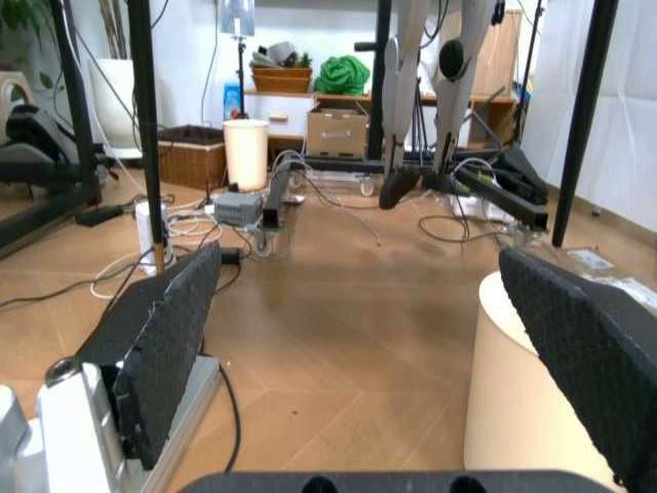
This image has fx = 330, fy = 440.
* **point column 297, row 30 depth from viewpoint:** 2.39 metres
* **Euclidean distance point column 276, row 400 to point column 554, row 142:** 2.00 metres
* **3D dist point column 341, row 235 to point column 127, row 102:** 1.61 metres
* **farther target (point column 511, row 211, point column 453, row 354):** point column 511, row 211
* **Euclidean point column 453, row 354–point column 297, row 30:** 2.15 metres
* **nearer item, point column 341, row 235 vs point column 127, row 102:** point column 341, row 235
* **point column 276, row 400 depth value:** 0.69 metres
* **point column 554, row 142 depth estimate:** 1.91 metres
